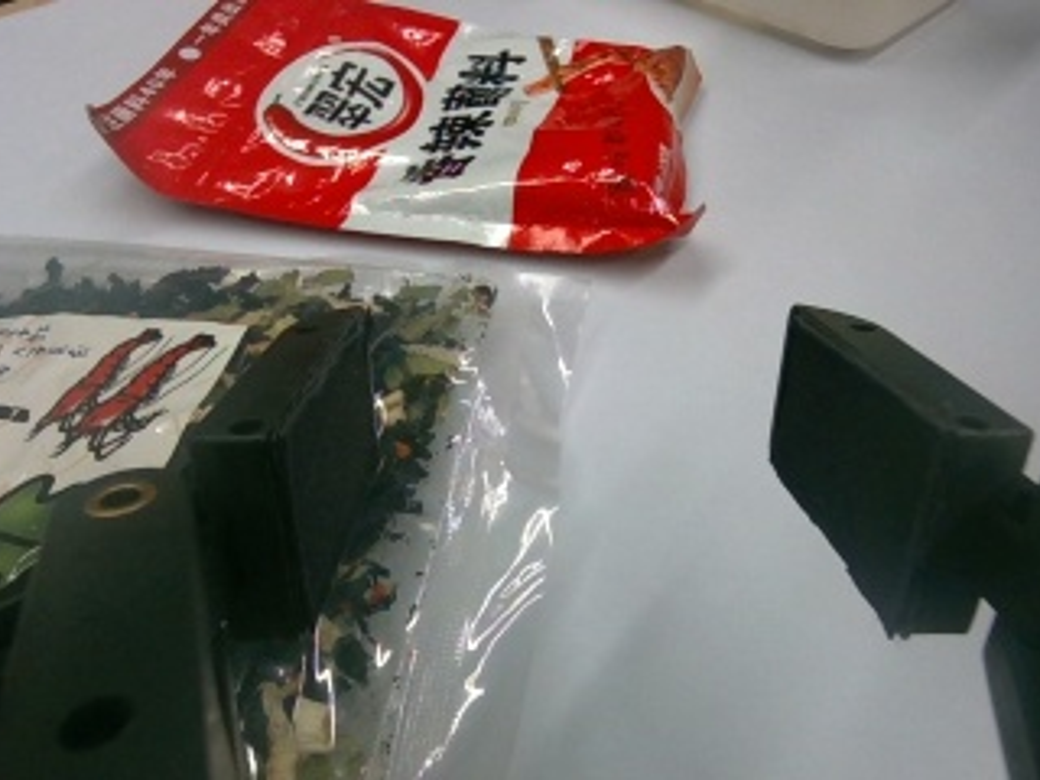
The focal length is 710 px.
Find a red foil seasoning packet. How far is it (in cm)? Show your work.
Pixel: (342, 115)
Opposite edges: (127, 89), (679, 154)
Size in the image = sqrt((679 - 127)^2 + (154 - 89)^2) = 556 px
Actual size ≈ 20.9 cm
Depth = focal length * actual size / size in the image = 710 * 20.9 / 556 = 26.7 cm
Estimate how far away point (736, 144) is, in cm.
28.9
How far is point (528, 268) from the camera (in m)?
0.236
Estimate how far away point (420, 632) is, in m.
0.142
